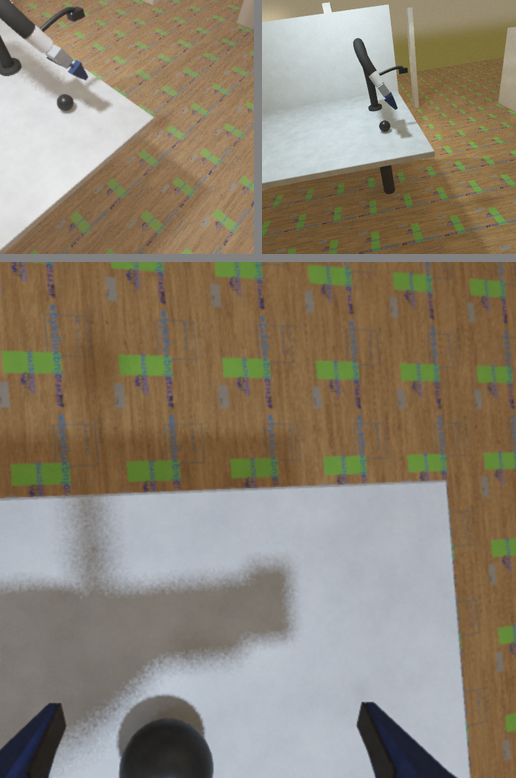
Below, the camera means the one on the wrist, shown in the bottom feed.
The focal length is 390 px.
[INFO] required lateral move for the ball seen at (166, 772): left
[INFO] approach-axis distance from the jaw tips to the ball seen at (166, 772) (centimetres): 3
